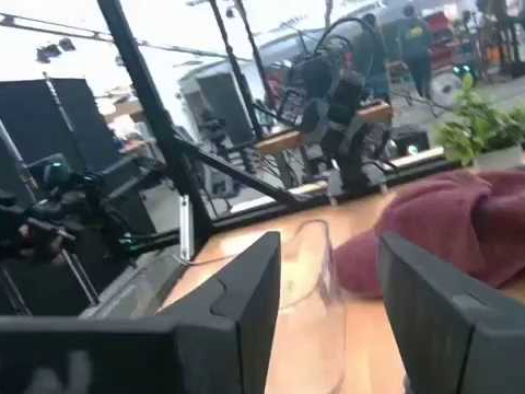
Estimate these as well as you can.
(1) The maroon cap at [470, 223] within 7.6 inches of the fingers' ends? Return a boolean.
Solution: false
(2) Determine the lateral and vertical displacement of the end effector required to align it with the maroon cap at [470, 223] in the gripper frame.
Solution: right 6.8 inches / down 3.9 inches
